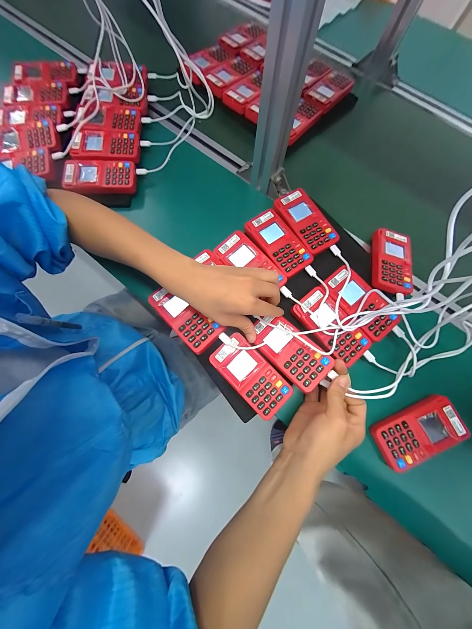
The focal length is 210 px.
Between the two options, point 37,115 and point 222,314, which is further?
point 37,115

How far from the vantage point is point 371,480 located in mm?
295

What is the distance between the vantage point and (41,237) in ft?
0.828

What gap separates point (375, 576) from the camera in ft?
1.034

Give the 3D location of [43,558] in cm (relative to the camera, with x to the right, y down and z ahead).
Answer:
(-13.1, 16.5, 14.2)

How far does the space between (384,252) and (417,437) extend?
11.10 inches

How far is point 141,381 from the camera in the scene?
0.437m

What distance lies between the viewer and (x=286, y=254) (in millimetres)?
343

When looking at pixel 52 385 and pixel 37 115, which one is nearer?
pixel 52 385

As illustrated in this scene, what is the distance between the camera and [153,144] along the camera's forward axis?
0.407 meters

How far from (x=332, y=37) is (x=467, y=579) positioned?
1131 millimetres

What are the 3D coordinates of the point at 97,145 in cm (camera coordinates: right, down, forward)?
(-25.0, -30.5, 37.7)

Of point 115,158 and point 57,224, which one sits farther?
point 115,158

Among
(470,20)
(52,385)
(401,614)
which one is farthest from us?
(470,20)

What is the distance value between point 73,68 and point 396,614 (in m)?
1.041

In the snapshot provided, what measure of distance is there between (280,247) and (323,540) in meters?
0.624

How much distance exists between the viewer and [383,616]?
0.902 ft

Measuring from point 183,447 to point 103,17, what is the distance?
1.344 m

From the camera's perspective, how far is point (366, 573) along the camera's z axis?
0.329 m

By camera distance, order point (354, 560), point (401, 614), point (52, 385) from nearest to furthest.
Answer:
point (52, 385)
point (401, 614)
point (354, 560)

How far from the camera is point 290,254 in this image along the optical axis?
343 mm

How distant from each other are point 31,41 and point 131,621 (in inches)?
39.03

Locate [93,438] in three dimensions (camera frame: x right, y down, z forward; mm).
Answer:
(-161, 140, 235)
